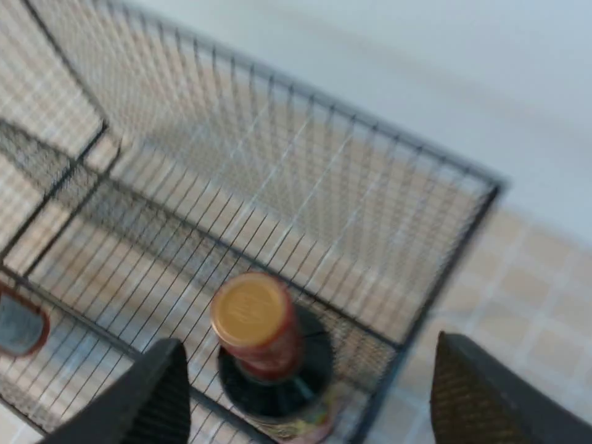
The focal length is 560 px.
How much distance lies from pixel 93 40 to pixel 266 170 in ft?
0.759

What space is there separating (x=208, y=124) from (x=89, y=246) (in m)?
0.179

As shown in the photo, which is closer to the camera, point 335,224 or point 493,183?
point 493,183

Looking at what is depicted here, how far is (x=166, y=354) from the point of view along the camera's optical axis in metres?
0.104

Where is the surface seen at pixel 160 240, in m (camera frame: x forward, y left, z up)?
(0.554, 0.135, -0.019)

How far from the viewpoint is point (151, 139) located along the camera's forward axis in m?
0.606

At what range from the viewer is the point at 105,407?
8.6cm

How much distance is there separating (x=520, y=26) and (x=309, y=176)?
10.56 inches

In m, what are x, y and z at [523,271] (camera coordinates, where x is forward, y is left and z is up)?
(0.516, -0.209, -0.046)

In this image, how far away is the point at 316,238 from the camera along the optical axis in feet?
1.783

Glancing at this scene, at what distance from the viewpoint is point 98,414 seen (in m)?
0.084

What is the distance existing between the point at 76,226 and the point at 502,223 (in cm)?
42.0

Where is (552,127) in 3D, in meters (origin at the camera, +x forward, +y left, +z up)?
(0.406, -0.183, 0.068)

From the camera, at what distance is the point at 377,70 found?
45.9 centimetres

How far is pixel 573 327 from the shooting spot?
493mm

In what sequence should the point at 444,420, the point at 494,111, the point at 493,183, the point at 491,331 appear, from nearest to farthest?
the point at 444,420, the point at 493,183, the point at 494,111, the point at 491,331

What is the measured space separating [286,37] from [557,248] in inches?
12.30

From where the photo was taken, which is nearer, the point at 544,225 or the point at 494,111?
the point at 494,111

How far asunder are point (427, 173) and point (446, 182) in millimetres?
22

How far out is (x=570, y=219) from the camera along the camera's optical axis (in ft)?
1.622

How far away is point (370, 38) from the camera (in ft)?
1.414

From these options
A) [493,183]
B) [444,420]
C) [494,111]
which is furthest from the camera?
[494,111]

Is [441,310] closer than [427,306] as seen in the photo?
No
